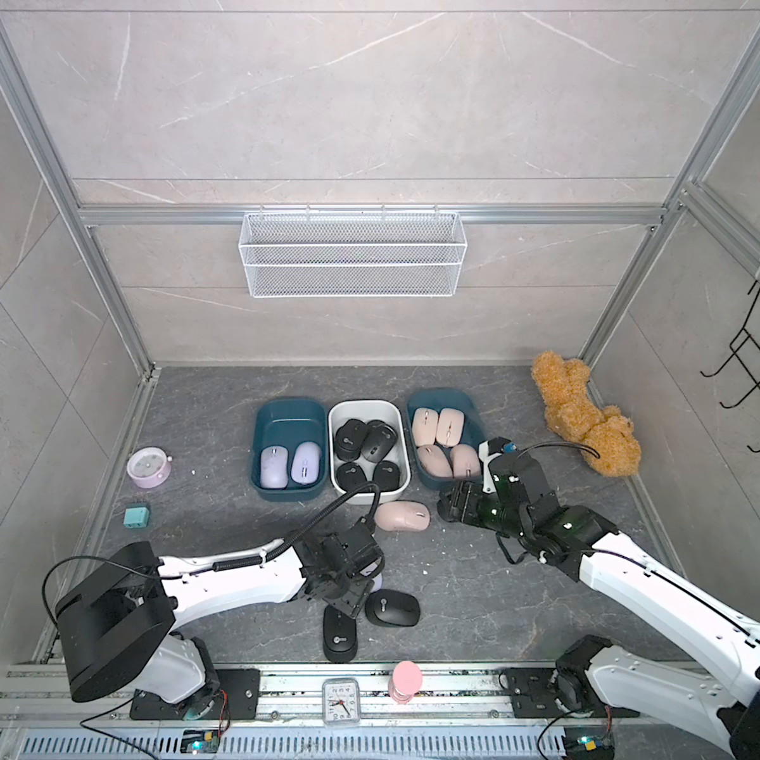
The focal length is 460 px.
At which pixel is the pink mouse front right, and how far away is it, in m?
(430, 457), 1.004 m
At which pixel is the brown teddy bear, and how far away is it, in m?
(608, 440), 0.964 m
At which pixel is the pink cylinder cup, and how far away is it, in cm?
(406, 679), 68.9 cm
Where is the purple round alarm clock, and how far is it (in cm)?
(149, 467), 100.4 cm
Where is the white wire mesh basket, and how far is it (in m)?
(286, 259), 0.902 m
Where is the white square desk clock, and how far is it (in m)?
(342, 698), 0.733 m
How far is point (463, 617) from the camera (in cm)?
83.3
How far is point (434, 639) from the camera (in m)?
0.81
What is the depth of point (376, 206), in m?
0.93
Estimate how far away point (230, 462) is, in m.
1.04
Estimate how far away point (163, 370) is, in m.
1.23
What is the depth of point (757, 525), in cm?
76.6
